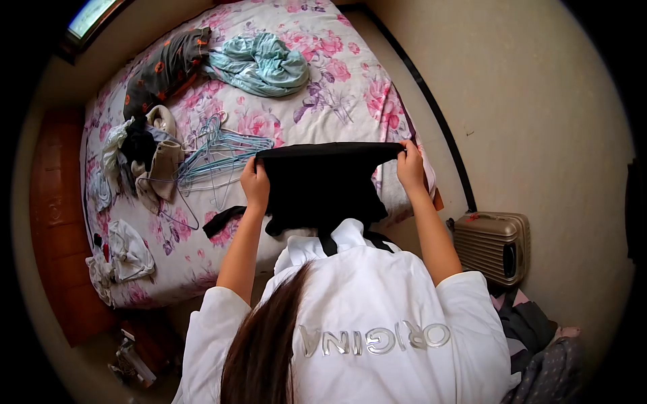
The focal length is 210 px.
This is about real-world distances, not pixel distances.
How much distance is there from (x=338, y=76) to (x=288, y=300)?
35.57 inches

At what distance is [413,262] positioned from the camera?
10.97 inches

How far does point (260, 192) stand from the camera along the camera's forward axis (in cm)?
40.2

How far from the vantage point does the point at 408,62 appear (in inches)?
54.91

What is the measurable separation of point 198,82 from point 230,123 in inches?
14.97

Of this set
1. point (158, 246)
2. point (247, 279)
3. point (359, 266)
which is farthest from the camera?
point (158, 246)

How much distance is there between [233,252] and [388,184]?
639 millimetres

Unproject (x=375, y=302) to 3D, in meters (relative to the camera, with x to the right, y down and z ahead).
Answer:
(0.058, 0.106, 0.217)

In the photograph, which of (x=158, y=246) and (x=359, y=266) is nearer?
(x=359, y=266)

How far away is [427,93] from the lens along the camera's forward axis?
1402mm

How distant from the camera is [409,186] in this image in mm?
390

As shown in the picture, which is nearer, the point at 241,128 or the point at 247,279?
the point at 247,279

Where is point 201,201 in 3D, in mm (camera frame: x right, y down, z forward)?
(-516, -38, 753)

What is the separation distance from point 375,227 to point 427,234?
2.120 ft

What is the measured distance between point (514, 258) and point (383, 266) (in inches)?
45.23

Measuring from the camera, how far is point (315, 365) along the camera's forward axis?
6.10 inches

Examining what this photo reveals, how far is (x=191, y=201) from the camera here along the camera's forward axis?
2.476ft

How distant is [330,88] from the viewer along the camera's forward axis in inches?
30.60

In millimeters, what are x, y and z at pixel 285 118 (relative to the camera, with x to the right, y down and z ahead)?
(-162, -372, 765)

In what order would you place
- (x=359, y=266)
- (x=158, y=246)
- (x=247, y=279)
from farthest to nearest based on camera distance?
(x=158, y=246)
(x=247, y=279)
(x=359, y=266)

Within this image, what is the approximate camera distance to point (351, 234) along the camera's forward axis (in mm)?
450

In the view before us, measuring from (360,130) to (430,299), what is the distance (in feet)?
2.340

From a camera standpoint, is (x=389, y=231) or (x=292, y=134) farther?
(x=389, y=231)
